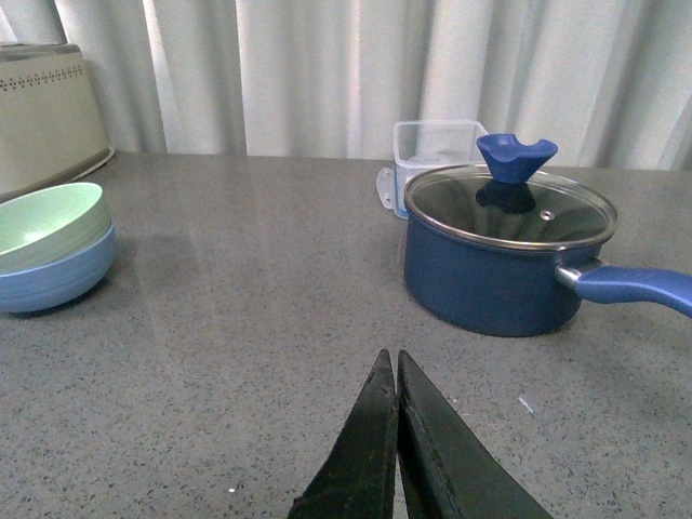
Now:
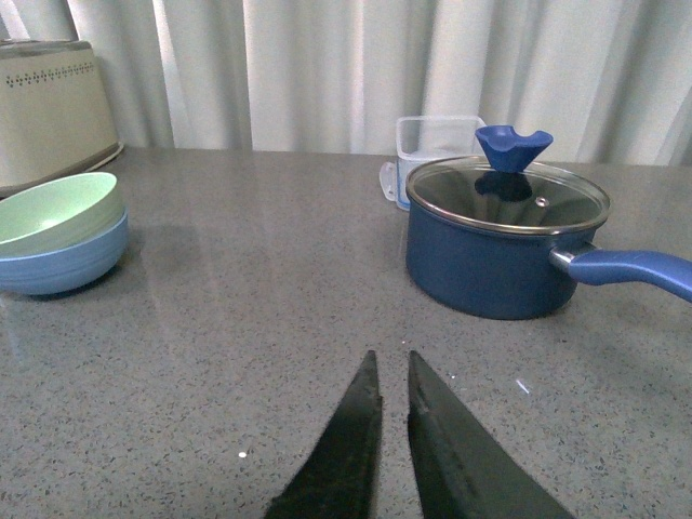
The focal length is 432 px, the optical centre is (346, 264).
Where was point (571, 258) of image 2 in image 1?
[578, 276]
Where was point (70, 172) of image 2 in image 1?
[57, 180]
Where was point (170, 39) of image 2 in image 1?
[161, 42]
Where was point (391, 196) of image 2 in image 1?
[389, 203]
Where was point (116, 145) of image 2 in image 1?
[106, 150]
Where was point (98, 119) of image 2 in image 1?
[88, 124]
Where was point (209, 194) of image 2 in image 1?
[201, 201]
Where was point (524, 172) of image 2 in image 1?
[527, 181]
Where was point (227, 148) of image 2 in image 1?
[220, 153]
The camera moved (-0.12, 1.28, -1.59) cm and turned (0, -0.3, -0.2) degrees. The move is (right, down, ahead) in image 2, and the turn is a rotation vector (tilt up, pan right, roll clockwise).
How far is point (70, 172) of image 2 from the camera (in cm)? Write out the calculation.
Same point in image 1: (57, 180)
Lens distortion: small
Without the rotation = (57, 180) rotated by (0, 0.3, 0.2) degrees = (61, 179)
Disparity in x = 61 - 70 = -9 px, too small to triangulate
Estimated depth ≈ 66.5 cm
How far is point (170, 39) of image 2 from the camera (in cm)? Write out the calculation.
Same point in image 1: (161, 42)
Lens distortion: small
Without the rotation = (161, 42) rotated by (0, 0.3, 0.2) degrees = (164, 42)
Disparity in x = 164 - 170 = -6 px, too small to triangulate
Estimated depth ≈ 71.1 cm
